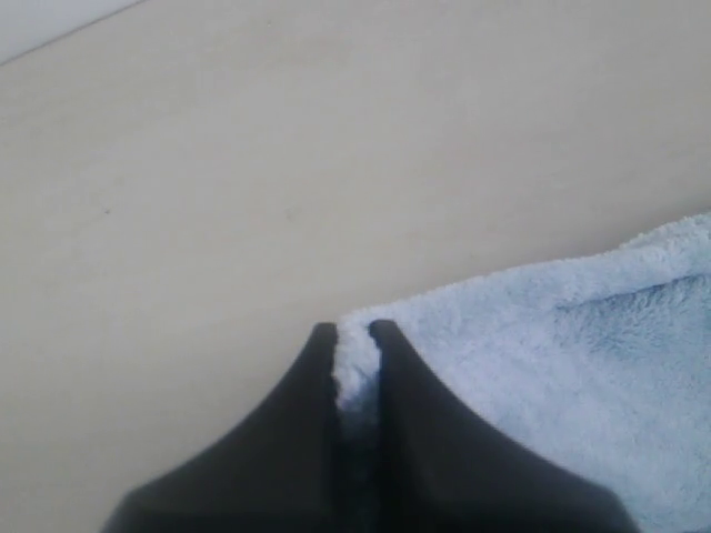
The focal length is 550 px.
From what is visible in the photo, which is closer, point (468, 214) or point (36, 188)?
point (468, 214)

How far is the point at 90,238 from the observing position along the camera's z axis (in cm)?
37.3

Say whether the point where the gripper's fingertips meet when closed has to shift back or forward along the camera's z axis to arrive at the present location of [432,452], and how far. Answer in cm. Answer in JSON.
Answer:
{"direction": "back", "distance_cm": 5.3}

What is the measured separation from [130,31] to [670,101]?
0.358m

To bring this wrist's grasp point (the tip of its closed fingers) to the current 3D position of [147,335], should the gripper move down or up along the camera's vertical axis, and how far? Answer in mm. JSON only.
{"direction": "down", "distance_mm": 26}

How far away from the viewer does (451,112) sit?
30.7 centimetres

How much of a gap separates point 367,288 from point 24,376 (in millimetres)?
241

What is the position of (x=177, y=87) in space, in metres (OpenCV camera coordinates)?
(-0.121, -0.107, 0.379)

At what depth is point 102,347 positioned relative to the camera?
1.143 ft

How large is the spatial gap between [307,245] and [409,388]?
0.233 m

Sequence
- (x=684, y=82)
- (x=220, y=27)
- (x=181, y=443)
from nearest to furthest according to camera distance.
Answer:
(x=684, y=82), (x=181, y=443), (x=220, y=27)

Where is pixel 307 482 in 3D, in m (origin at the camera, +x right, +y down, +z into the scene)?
(-0.005, 0.025, 0.058)

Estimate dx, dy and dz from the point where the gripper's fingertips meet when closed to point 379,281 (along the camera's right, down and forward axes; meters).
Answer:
(0.012, -0.010, 0.176)

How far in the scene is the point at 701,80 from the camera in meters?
0.268

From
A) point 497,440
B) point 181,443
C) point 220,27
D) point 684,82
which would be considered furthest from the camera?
point 220,27

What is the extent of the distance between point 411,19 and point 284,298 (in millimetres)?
183

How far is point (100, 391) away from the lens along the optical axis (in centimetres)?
34.1

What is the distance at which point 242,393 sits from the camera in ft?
1.015

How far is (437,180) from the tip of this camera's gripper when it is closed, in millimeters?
197

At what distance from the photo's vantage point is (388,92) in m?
0.323

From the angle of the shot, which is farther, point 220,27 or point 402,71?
point 220,27

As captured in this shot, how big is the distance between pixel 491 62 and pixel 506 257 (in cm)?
11.1

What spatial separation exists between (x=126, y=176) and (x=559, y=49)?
11.14 inches

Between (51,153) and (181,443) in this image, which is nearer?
(181,443)

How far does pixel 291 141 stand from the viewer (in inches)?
13.27

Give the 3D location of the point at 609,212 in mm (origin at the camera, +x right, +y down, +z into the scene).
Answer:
(124, -14, 268)

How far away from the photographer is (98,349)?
349mm
